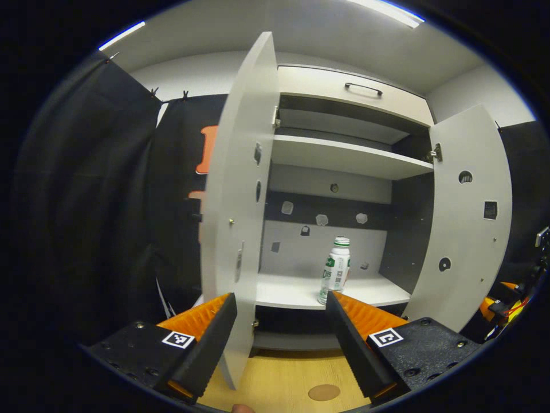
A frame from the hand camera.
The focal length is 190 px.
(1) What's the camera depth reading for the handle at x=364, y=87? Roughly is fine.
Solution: Looks like 41 centimetres.
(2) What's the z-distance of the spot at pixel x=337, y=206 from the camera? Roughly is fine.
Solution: It's 67 centimetres away.
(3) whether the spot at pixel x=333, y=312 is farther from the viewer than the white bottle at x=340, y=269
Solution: no
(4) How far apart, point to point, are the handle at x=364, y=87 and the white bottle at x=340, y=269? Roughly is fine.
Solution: 61 centimetres or so.
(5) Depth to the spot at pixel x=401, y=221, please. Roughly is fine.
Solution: Looks like 56 centimetres.
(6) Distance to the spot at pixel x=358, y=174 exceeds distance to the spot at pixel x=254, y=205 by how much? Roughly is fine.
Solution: By about 36 centimetres.
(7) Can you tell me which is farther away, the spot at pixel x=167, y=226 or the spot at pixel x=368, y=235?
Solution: The spot at pixel x=167, y=226 is the farther one.
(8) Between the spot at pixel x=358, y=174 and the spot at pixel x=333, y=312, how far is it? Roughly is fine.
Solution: It comes to 66 centimetres.
